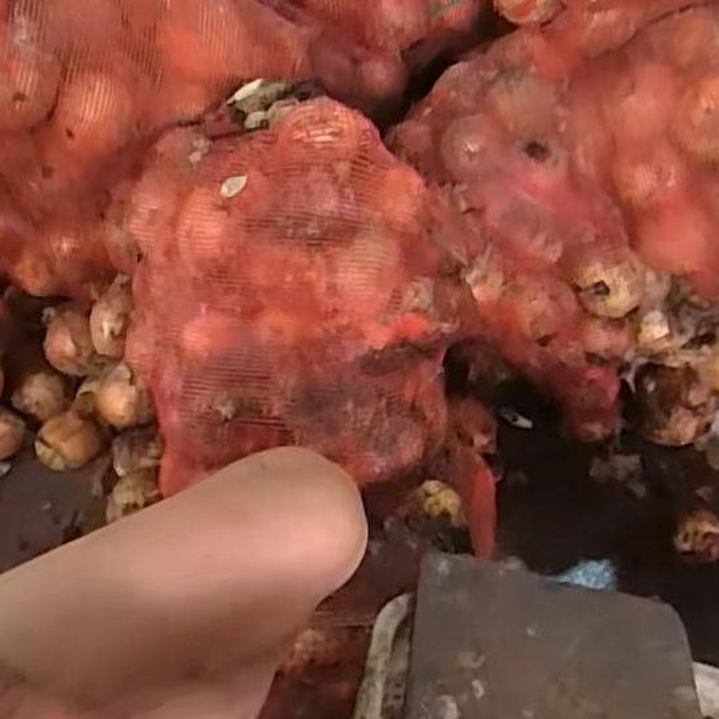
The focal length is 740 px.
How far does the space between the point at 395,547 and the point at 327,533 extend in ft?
0.898

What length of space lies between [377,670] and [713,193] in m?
0.594

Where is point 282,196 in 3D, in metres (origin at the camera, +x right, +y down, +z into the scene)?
(-0.072, -0.150, 0.665)

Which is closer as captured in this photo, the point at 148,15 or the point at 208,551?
the point at 208,551

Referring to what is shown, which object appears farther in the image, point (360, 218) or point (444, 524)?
point (444, 524)

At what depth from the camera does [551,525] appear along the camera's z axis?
39.17 inches

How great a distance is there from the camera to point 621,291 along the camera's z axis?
908 mm

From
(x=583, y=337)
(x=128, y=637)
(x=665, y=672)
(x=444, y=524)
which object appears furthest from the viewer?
(x=583, y=337)

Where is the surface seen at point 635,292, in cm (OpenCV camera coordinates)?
(32.3, -8.2, 90.8)

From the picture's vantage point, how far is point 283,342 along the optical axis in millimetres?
675

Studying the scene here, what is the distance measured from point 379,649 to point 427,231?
1.259 ft

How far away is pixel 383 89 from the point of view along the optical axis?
1.114 meters

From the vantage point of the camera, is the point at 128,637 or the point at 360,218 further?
the point at 360,218

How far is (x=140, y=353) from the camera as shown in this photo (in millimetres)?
733

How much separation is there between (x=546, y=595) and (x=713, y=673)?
12.6cm

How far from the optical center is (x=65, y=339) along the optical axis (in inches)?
34.74

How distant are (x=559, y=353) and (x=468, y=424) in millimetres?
148

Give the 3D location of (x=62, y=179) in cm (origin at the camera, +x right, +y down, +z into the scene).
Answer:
(-32.5, -19.7, 77.3)

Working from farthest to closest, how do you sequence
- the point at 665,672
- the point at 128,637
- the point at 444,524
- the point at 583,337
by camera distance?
the point at 583,337 > the point at 444,524 > the point at 665,672 > the point at 128,637

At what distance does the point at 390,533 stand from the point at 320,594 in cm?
27.4

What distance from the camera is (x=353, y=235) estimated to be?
672 mm

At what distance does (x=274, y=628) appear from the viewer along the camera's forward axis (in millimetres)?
457

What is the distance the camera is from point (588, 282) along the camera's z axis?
35.56 inches
